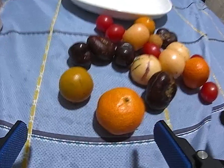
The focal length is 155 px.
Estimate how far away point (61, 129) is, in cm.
15.4
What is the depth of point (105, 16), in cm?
23.7
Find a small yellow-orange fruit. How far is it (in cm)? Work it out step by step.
Pixel: (76, 84)
Opposite edges: (64, 71), (87, 99)
Span in the image = √((87 − 64)² + (99 − 71)²) = 36 px
Real span ≈ 3.7 cm
Distance from the camera = focal length × real span ÷ span in the image = 155 × 3.7 ÷ 36 = 15.9 cm
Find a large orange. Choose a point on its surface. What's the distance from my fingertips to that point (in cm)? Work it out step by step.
Where the fingertips would meet: at (89, 119), depth ≈ 13.1 cm
Large orange: at (120, 111), depth ≈ 13.0 cm
Forward = object depth − fingertip depth = 13.0 − 13.1 = -0.1 cm
Right of the fingertips ≈ 2.6 cm
Down from the fingertips ≈ -0.7 cm
Distance = √(forward² + right² + down²) = √((-0.1)² + 2.6² + (-0.7)²) = 2.7 cm
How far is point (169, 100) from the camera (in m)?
0.16
